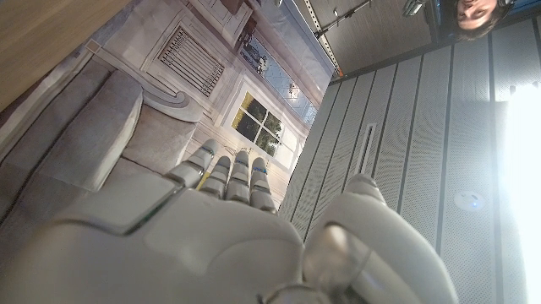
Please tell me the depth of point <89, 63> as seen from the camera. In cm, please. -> Around 50.6cm
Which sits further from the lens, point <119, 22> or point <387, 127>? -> Point <387, 127>
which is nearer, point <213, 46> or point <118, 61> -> Point <118, 61>
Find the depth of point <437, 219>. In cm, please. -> Around 91.2cm
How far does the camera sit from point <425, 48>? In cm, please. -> Around 141.0cm
